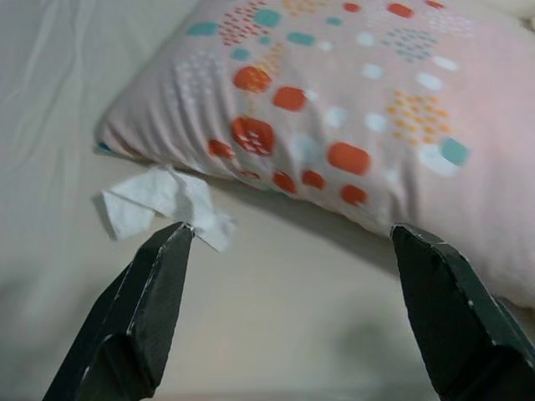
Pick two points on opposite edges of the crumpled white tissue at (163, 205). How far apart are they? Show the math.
True size ≈ 14.1 cm
Opposite edges: (94, 198), (224, 212)
Apparent size = √((224 - 94)² + (212 - 198)²) = 131 px
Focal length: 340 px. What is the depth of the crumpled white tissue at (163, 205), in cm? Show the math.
Distance from the camera = focal length · true size / apparent size = 340 · 14.1 / 131 = 36.6 cm
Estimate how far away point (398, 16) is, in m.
0.380
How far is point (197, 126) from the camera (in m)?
0.341
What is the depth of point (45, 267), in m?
0.325
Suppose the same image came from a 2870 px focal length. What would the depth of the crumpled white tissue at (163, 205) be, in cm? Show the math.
Distance from the camera = focal length · true size / apparent size = 2870 · 14.1 / 131 = 308.9 cm
